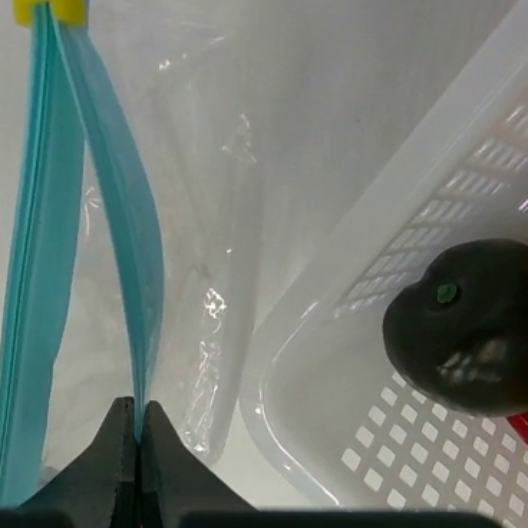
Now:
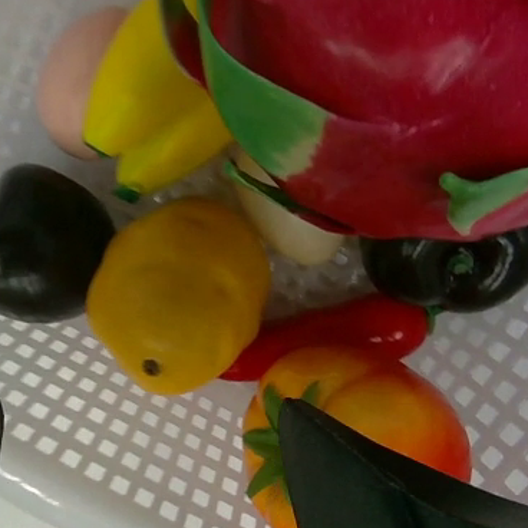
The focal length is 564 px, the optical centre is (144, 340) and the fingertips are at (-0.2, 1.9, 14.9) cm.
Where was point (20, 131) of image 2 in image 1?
[501, 193]
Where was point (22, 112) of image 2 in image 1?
[514, 174]
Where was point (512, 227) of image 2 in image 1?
out of view
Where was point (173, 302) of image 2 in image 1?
out of view
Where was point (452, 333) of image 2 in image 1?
out of view
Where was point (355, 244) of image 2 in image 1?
out of view
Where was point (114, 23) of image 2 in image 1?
out of view
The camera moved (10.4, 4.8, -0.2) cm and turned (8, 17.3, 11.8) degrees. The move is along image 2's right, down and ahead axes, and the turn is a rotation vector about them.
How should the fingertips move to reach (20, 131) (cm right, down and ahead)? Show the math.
Same point in image 1: (501, 193)
Lens distortion: small
Without the rotation = (501, 193) rotated by (-8, -17.3, -11.8) degrees = (266, 244)
Shift in x = 266 - 20 = 246 px
Pixels from centre = 266 - 144 = 122 px
Depth = (focal length * move right - pixels from centre * move ahead) / shift = (564 * 10.4 - 122 * (-0.2)) / 246 = (5865.6 - (-24.4)) / 246 = 5890 / 246 = 23.9 cm
Right of the camera = (x - centre x) * depth / focal length = (20 - 144) * 23.9 / 564 = -5.3 cm
Down from the camera = (y - centre y) * depth / focal length = (131 - 340) * 23.9 / 564 = -8.9 cm
Offset = (right, down, depth) - fingertips = (-5.3, -8.9, 23.9) - (-0.2, 1.9, 14.9) = (-5.1, -10.8, 9.0) cm
Would the fingertips close on that exact spot? no
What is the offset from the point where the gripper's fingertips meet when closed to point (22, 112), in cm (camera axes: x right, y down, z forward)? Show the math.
Same point in image 1: (514, 174)
Lens distortion: small
Without the rotation = (514, 174) rotated by (-8, -17.3, -11.8) degrees = (272, 227)
Shift in x = 272 - 22 = 250 px
Pixels from centre = 272 - 144 = 128 px
Depth = (focal length * move right - pixels from centre * move ahead) / shift = (564 * 10.4 - 128 * (-0.2)) / 250 = (5865.6 - (-25.6)) / 250 = 5891.2 / 250 = 23.6 cm
Right of the camera = (x - centre x) * depth / focal length = (22 - 144) * 23.6 / 564 = -5.1 cm
Down from the camera = (y - centre y) * depth / focal length = (112 - 340) * 23.6 / 564 = -9.5 cm
Offset = (right, down, depth) - fingertips = (-5.1, -9.5, 23.6) - (-0.2, 1.9, 14.9) = (-4.9, -11.4, 8.7) cm
Would the fingertips close on that exact spot? no
